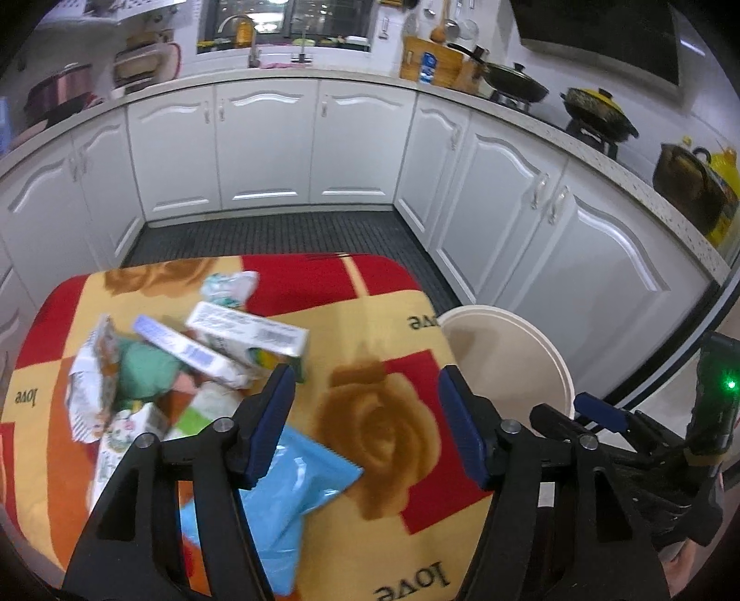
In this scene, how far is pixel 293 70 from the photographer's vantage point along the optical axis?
2.825 ft

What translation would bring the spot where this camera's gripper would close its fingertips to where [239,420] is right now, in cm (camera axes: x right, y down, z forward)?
(-4.0, 0.3, -5.1)

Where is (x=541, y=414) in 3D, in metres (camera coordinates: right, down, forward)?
(0.119, 0.076, 0.155)

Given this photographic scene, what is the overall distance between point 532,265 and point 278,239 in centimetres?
103.3

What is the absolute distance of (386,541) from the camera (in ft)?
0.499

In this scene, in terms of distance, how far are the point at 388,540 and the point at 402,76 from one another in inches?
67.39

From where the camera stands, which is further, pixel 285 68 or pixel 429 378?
pixel 285 68

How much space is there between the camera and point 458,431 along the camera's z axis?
0.284ft

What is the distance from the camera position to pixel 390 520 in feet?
0.540

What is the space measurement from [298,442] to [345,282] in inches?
7.69

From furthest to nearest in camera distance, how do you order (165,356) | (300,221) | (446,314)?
1. (300,221)
2. (446,314)
3. (165,356)

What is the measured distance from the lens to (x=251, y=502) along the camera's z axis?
5.44 inches

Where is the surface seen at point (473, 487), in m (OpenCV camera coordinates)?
(0.089, 0.153, 0.187)

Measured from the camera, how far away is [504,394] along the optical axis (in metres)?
0.501

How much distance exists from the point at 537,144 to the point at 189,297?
2.706 feet

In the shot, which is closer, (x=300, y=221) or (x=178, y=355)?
(x=178, y=355)

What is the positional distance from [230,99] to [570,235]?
1317 mm

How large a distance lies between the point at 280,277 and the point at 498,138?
787 mm

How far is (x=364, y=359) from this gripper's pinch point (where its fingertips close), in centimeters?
13.5

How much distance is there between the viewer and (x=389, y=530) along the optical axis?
0.158 metres

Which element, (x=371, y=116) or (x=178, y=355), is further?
(x=371, y=116)

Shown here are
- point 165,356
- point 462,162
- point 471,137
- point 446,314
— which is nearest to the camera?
point 165,356

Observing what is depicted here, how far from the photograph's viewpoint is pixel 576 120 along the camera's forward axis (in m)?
0.582

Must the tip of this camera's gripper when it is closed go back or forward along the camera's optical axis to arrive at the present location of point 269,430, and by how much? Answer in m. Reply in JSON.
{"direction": "back", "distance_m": 0.048}

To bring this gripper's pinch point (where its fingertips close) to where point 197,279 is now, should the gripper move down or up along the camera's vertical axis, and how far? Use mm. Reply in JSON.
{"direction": "up", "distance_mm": 62}

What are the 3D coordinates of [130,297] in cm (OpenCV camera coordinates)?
(-29.1, -0.7, 26.3)

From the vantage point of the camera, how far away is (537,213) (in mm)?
629
